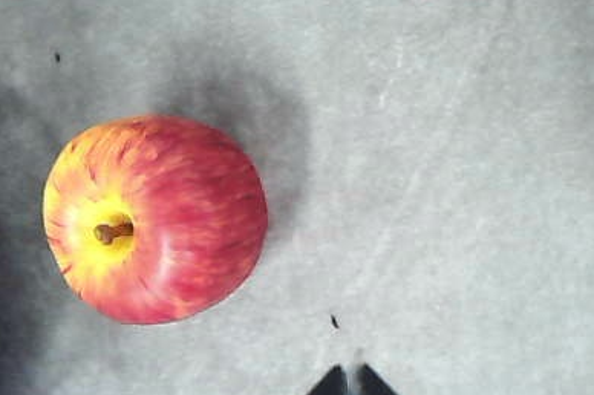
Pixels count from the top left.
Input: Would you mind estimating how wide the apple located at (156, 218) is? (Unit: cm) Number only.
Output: 8
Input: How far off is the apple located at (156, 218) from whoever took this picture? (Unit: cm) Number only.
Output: 22
